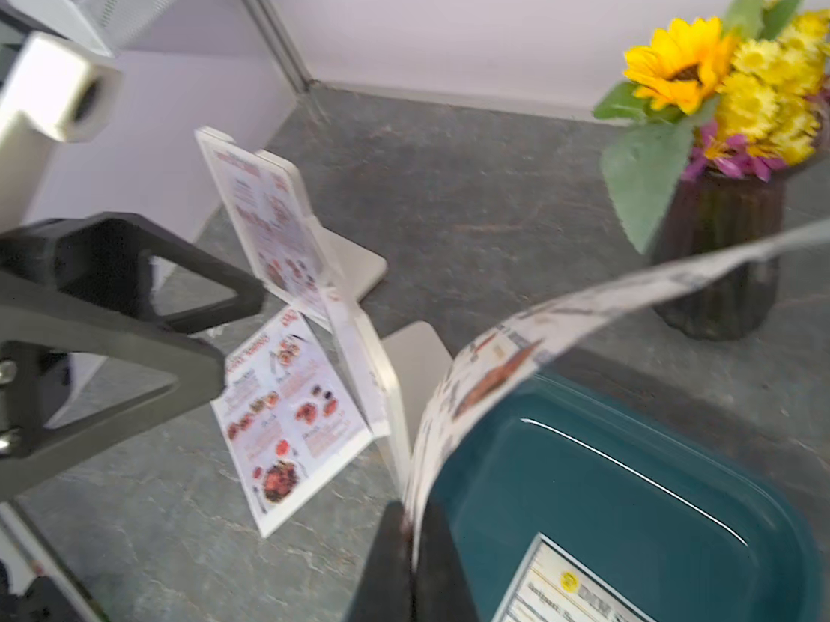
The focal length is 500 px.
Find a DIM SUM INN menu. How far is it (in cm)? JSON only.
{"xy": [294, 427], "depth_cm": 54.7}
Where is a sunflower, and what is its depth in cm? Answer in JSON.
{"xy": [679, 68], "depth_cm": 33.9}
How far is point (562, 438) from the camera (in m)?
0.447
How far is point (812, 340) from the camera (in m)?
0.437
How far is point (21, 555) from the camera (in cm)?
56.5
